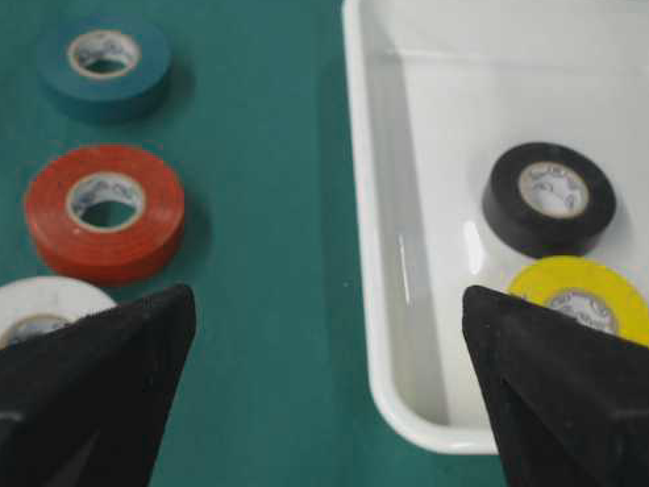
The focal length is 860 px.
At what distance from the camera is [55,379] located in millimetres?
101

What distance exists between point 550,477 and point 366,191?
0.927 ft

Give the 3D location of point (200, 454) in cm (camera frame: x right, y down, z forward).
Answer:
(-5.2, 8.9, 35.8)

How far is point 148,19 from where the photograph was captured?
1.672ft

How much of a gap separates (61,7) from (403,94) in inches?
8.07

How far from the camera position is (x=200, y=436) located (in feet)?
1.19

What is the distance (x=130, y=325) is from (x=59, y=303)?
263mm

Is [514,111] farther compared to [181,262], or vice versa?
[514,111]

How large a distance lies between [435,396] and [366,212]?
0.293 feet

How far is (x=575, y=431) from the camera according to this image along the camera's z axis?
99 millimetres

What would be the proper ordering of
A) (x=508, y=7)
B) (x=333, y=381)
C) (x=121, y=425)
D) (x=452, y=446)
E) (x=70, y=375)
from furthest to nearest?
(x=508, y=7) → (x=333, y=381) → (x=452, y=446) → (x=121, y=425) → (x=70, y=375)

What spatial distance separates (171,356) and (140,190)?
0.937 ft

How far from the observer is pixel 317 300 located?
40.8cm

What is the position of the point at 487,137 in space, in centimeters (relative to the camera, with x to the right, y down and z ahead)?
(9.2, -6.0, 48.4)

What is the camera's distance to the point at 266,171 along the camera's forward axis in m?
0.45

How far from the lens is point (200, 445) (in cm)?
36.0

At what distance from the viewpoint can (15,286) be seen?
1.236 feet

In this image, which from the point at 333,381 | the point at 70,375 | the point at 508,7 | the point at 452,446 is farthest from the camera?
the point at 508,7

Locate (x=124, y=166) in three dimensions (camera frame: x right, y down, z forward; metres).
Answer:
(-0.098, -0.038, 0.424)

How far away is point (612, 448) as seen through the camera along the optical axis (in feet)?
0.29

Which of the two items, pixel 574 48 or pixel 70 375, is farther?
pixel 574 48

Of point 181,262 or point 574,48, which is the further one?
point 574,48

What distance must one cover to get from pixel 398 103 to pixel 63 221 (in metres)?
0.20
